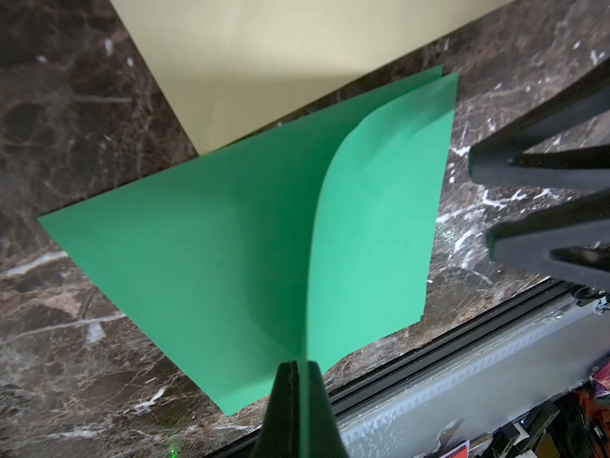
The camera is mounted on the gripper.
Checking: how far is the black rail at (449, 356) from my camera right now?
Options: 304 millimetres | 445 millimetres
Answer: 304 millimetres
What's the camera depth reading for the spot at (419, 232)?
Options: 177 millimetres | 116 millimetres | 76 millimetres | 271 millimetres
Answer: 177 millimetres
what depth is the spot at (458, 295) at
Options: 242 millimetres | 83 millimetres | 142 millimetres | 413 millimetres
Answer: 242 millimetres
